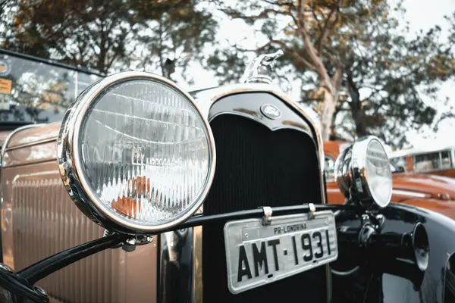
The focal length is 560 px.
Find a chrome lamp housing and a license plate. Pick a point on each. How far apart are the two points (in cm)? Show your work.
Chrome lamp housing: pixel (136, 153), depth ~ 90.7 cm
License plate: pixel (277, 248), depth ~ 118.5 cm
Gap across the image ~ 32.1 cm
Depth gap = 118.5 - 90.7 = 27.8 cm
Straight-line distance = sqrt(gap across the image**2 + depth gap**2) = sqrt(32.1**2 + 27.8**2) = 42.5 cm
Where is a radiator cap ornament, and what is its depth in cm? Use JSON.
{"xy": [261, 68], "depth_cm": 141.2}
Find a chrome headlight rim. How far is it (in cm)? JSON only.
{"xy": [78, 170], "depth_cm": 84.1}
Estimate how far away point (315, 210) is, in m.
1.304
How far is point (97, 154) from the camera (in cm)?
87.1
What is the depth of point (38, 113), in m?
1.804
